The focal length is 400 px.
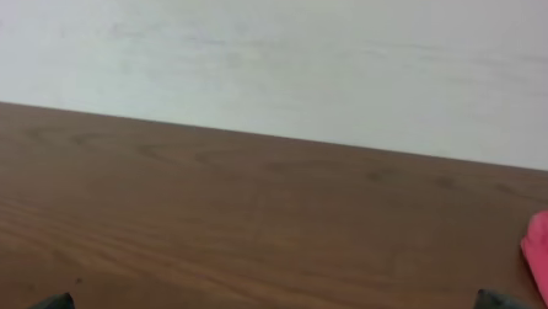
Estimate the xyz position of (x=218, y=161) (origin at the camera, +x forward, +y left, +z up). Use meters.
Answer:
(0.556, 0.078, -0.011)

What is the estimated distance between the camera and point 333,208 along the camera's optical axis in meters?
0.459

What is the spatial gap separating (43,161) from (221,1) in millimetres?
328

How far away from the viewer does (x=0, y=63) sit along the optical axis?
69.5 cm

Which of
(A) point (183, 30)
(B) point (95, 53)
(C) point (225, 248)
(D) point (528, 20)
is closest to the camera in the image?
(C) point (225, 248)

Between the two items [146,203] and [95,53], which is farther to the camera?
[95,53]

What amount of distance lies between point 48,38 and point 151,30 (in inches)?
7.43

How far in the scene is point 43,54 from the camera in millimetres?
668

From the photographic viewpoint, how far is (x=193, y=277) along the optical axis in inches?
13.77

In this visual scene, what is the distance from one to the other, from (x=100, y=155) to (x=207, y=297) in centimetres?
32.0

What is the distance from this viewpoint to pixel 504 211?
0.467m

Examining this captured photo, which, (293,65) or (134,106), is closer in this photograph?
(293,65)

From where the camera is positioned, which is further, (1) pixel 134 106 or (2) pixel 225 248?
(1) pixel 134 106

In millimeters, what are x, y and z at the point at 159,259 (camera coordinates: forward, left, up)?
(370, 109, -99)

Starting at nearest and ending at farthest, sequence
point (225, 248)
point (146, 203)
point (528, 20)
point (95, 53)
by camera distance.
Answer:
1. point (225, 248)
2. point (146, 203)
3. point (528, 20)
4. point (95, 53)

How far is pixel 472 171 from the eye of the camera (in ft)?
1.828

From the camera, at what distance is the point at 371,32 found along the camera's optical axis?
1.767 ft

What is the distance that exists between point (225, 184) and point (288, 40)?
8.72 inches

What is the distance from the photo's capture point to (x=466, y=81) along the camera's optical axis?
0.537m

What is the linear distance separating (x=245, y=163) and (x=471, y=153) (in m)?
0.324

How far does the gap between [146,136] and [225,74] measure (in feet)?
0.515

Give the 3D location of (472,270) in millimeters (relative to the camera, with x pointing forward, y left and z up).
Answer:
(373, -189, -110)

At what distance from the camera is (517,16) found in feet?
1.626
